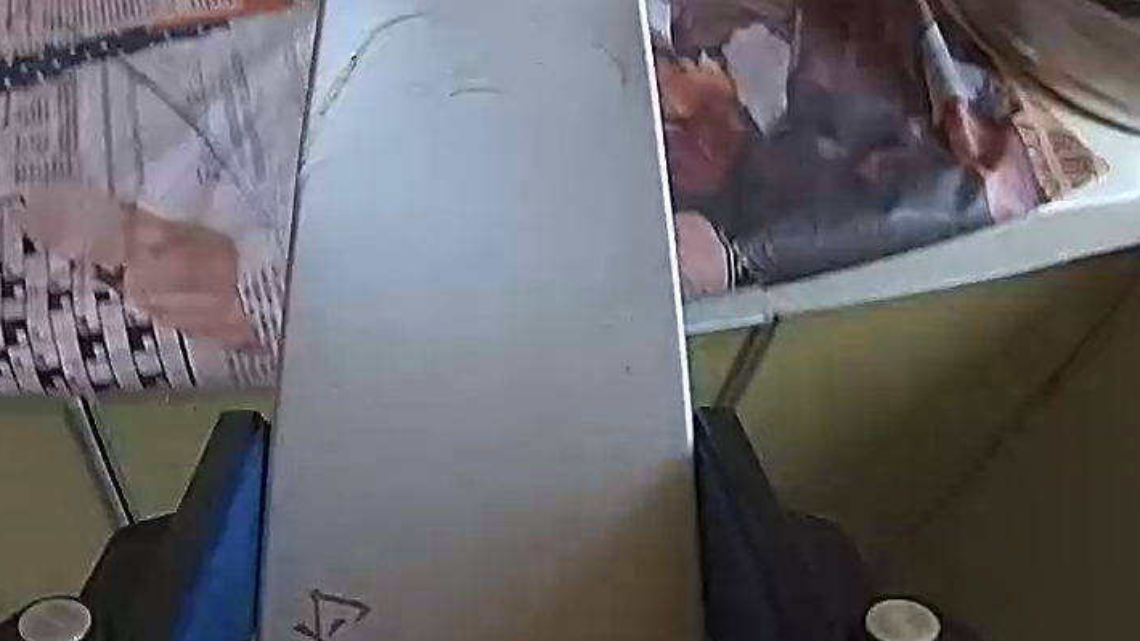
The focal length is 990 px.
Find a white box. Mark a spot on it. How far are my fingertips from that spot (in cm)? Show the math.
Where the fingertips would meet: pixel (480, 446), depth ≈ 13.1 cm
White box: pixel (482, 561), depth ≈ 10.1 cm
Forward = object depth - fingertip depth = 10.1 - 13.1 = -3.0 cm
Right of the fingertips ≈ 0.0 cm
Down from the fingertips ≈ 0.5 cm
Straight-line distance = √(forward² + right² + down²) = √((-3.0)² + 0.0² + 0.5²) = 3.0 cm
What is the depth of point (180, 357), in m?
0.346
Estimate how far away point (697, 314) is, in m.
0.413
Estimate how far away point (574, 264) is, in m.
0.120
